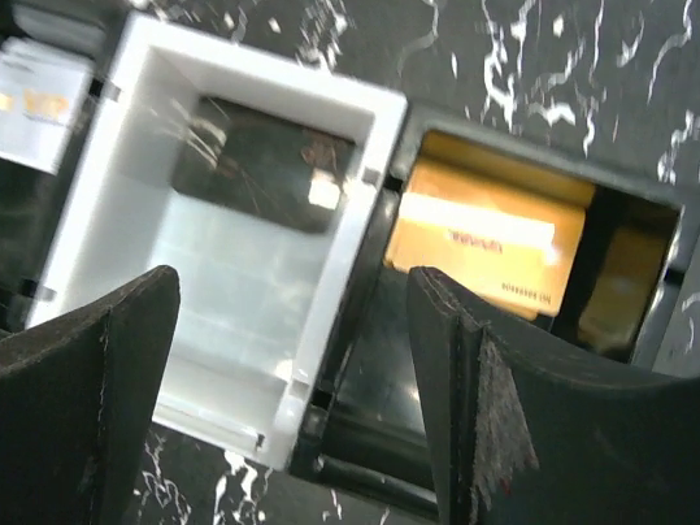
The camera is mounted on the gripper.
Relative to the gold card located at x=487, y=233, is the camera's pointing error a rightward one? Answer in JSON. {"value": "no"}
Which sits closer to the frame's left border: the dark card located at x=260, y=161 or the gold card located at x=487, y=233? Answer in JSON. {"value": "the dark card"}
